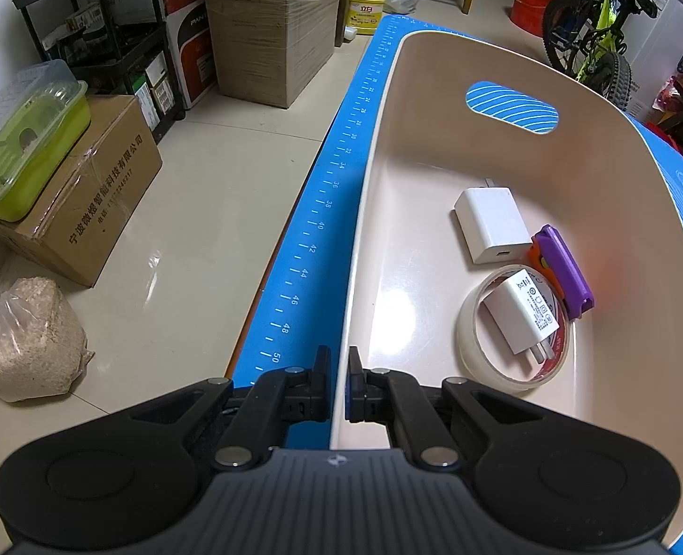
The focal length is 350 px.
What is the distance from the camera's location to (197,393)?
3.22 inches

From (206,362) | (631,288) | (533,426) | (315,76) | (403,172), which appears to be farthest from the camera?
(315,76)

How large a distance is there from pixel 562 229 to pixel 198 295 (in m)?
0.646

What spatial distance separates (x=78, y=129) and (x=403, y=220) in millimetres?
697

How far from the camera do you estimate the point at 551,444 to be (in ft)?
0.188

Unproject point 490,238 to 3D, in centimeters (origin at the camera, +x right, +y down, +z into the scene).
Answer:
(10.2, -2.6, 22.5)

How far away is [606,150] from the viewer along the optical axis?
0.205 m

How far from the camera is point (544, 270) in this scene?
0.230m

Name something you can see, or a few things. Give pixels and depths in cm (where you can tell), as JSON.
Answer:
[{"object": "blue mat", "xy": [319, 227], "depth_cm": 25.4}, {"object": "clear tape roll", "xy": [474, 340]}, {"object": "green lidded container", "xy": [22, 137]}, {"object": "large white charger", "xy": [492, 230], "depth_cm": 22.8}, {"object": "bicycle", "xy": [597, 43], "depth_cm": 58.7}, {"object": "purple-and-orange clip", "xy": [566, 271], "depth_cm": 21.4}]

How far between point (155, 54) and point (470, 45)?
83.0 cm

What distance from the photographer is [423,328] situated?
0.221m

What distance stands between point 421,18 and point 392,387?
69.64 inches

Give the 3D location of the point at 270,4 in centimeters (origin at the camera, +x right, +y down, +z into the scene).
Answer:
(-16.3, -63.2, 62.3)

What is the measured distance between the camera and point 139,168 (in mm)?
704

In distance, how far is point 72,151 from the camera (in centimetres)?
52.6

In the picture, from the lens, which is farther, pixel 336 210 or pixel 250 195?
pixel 250 195

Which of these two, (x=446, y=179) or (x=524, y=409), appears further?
(x=446, y=179)

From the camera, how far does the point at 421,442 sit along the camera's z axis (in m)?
0.063
